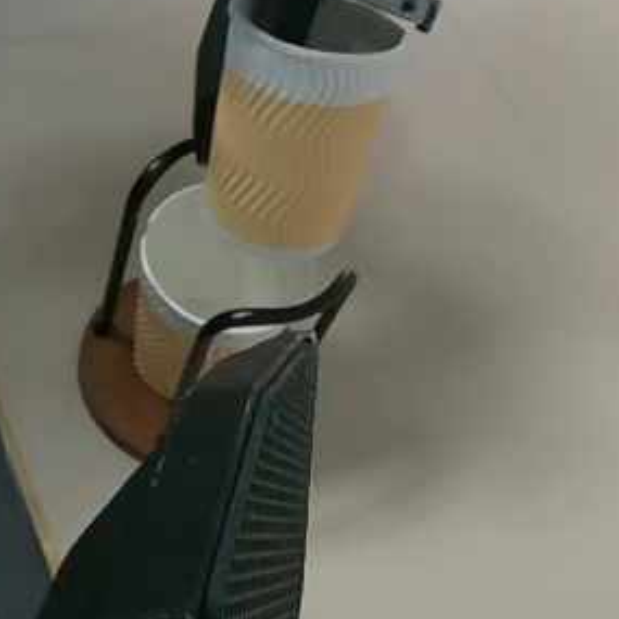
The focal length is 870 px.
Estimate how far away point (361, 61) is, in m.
0.284
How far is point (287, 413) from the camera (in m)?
0.086
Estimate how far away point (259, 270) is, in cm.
35.4
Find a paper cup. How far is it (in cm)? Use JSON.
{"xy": [298, 122], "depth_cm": 29.6}
